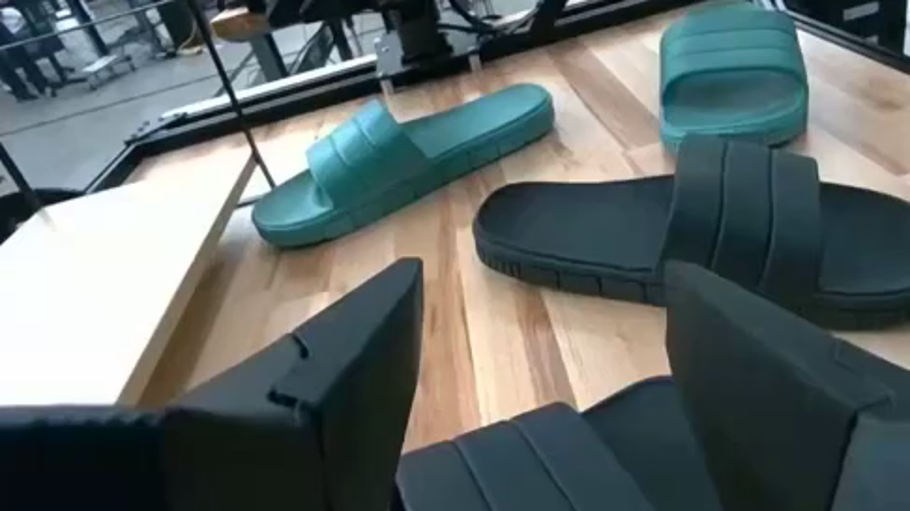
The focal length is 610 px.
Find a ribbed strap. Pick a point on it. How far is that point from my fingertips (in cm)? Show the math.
Where the fingertips would meet: pixel (554, 290), depth: about 11.0 cm
Ribbed strap: pixel (367, 158), depth: about 45.0 cm
Ahead = object depth - fingertip depth = 45.0 - 11.0 = 34.0 cm
Right of the fingertips: about -10.7 cm
Down from the fingertips: about -3.8 cm
Total distance = sqrt(ahead^2 + right^2 + down^2) = sqrt(34.0^2 + (-10.7)^2 + (-3.8)^2) = 35.8 cm
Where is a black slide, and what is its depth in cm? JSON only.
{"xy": [828, 246], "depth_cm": 29.6}
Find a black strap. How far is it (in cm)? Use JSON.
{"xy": [742, 229], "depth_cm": 28.6}
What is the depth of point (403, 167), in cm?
45.7
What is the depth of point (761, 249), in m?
0.281
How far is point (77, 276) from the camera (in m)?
0.392
